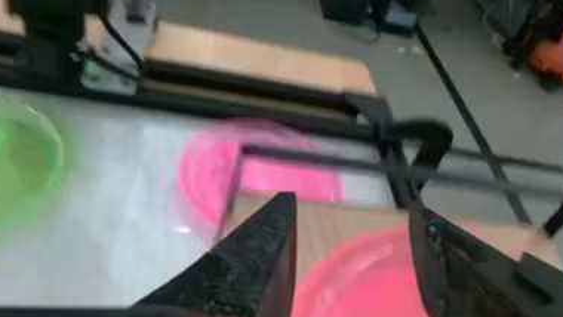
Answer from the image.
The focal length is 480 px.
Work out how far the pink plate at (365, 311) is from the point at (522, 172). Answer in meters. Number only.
2.11
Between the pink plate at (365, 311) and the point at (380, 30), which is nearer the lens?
pink plate at (365, 311)
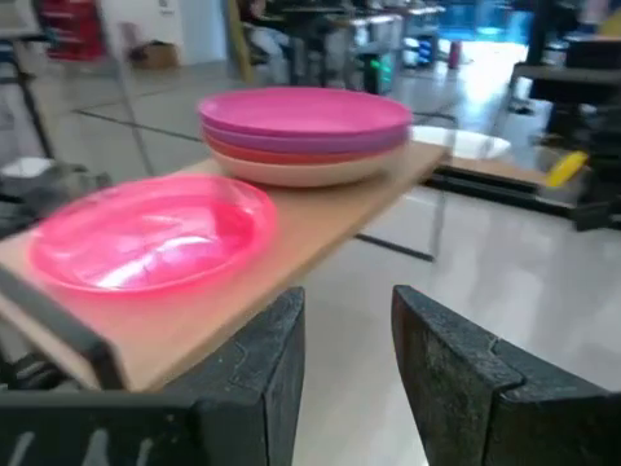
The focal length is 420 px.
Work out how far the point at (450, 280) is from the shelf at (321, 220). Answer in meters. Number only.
0.25
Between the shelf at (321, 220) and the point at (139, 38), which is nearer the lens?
shelf at (321, 220)
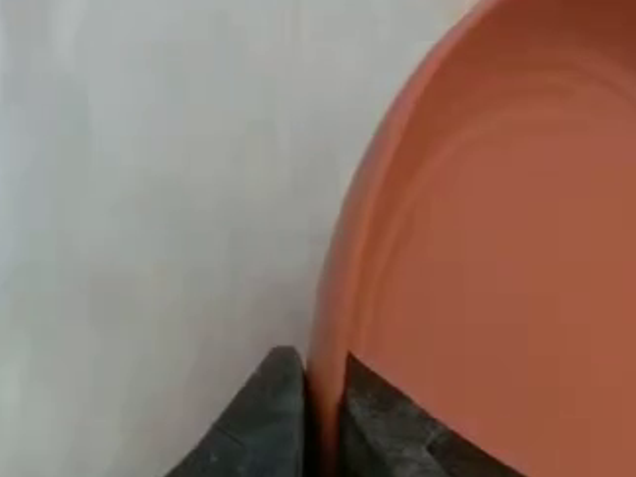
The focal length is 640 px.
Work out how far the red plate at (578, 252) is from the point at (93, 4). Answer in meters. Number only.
0.16
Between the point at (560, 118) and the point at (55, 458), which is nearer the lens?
point at (55, 458)
